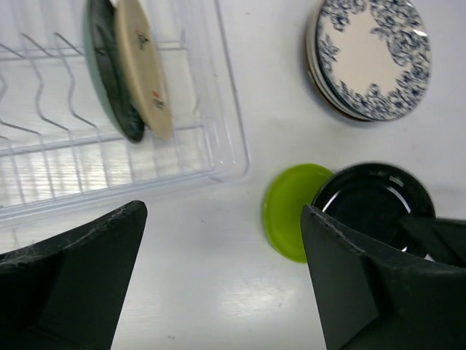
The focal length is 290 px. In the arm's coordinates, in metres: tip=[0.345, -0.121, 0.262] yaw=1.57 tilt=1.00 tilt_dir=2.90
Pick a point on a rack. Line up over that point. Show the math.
Rack: pixel (65, 157)
Spot straight below the gripper: (165, 202)
Error right in the image ≈ -0.121 m
Error up in the image ≈ 0.055 m
Image right, in the arm's axes = (cos(yaw), sin(yaw)) = (cos(1.57), sin(1.57)) = (0.001, 1.000)
Image up, in the arm's axes = (-sin(yaw), cos(yaw)) = (-1.000, 0.001)
Move = error right × image right + error up × image up = -0.121 × (0.001, 1.000) + 0.055 × (-1.000, 0.001) = (-0.055, -0.121) m
Target = tip + move = (0.345, -0.121) + (-0.055, -0.121) = (0.290, -0.242) m
Distance to move = √((-0.055)² + (-0.121)²) = 0.133 m
Lined up before the move (within 0.02 m)? 0.133 ≥ 0.02, so no
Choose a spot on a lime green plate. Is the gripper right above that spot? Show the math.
Lime green plate: pixel (293, 189)
Spot straight below the gripper: (165, 202)
Error right in the image ≈ 0.189 m
Error up in the image ≈ 0.020 m
Image right, in the arm's axes = (cos(yaw), sin(yaw)) = (cos(1.57), sin(1.57)) = (0.001, 1.000)
Image up, in the arm's axes = (-sin(yaw), cos(yaw)) = (-1.000, 0.001)
Move = error right × image right + error up × image up = 0.189 × (0.001, 1.000) + 0.020 × (-1.000, 0.001) = (-0.020, 0.189) m
Target = tip + move = (0.345, -0.121) + (-0.020, 0.189) = (0.325, 0.068) m
Distance to move = √((-0.020)² + 0.189²) = 0.190 m
Lined up (within 0.02 m)? 0.190 ≥ 0.02, so no
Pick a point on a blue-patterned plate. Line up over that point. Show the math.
Blue-patterned plate: pixel (374, 54)
Spot straight below the gripper: (165, 202)
Error right in the image ≈ 0.310 m
Error up in the image ≈ 0.234 m
Image right, in the arm's axes = (cos(yaw), sin(yaw)) = (cos(1.57), sin(1.57)) = (0.001, 1.000)
Image up, in the arm's axes = (-sin(yaw), cos(yaw)) = (-1.000, 0.001)
Move = error right × image right + error up × image up = 0.310 × (0.001, 1.000) + 0.234 × (-1.000, 0.001) = (-0.234, 0.310) m
Target = tip + move = (0.345, -0.121) + (-0.234, 0.310) = (0.111, 0.189) m
Distance to move = √((-0.234)² + 0.310²) = 0.388 m
Lined up before the move (within 0.02 m)? 0.388 ≥ 0.02, so no
